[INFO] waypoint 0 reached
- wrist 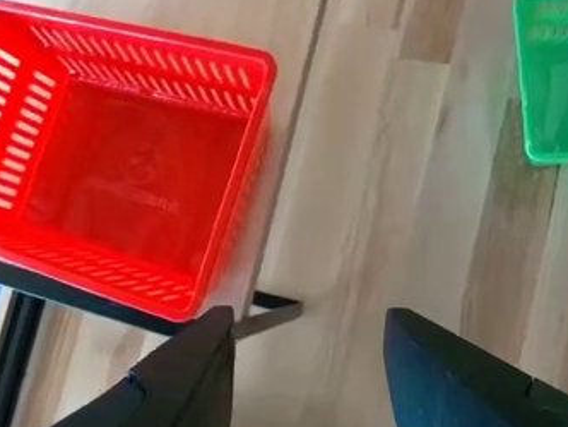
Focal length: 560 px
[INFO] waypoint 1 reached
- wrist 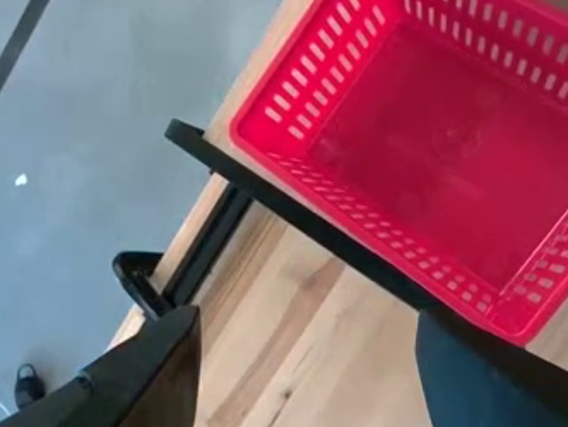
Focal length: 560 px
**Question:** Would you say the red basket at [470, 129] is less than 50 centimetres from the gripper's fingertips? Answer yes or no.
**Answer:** yes

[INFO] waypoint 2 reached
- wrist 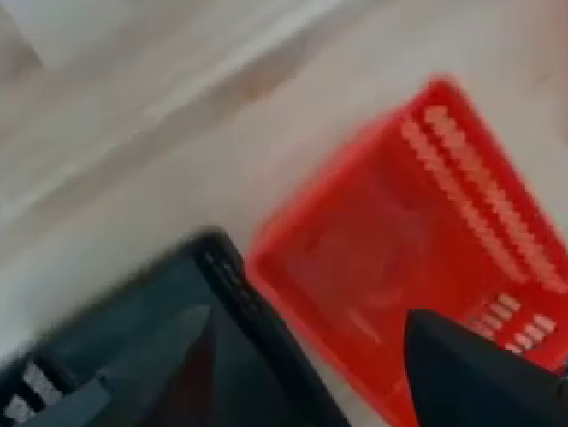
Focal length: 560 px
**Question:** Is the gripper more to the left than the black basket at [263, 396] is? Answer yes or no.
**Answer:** no

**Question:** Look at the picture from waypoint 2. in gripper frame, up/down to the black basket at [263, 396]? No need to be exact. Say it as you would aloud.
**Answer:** eleven centimetres down

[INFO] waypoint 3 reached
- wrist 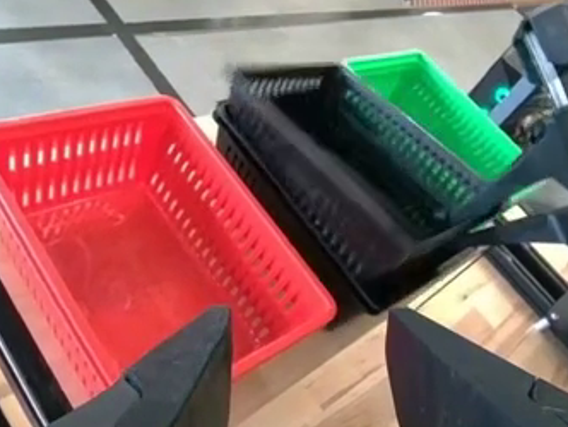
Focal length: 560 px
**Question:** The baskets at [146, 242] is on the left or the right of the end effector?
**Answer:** left

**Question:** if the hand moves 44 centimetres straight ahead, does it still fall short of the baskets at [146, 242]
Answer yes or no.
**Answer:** no

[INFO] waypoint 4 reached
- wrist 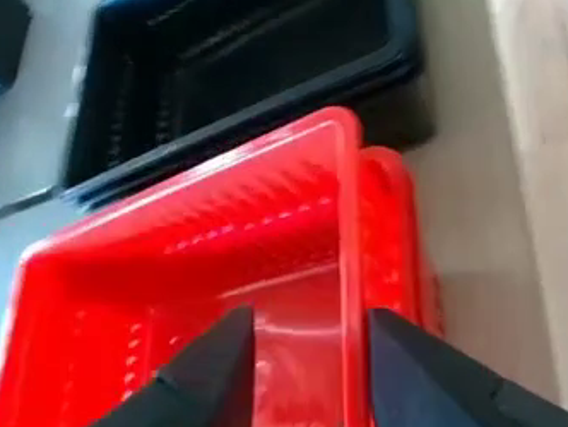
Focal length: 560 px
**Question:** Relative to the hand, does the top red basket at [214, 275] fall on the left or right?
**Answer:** left

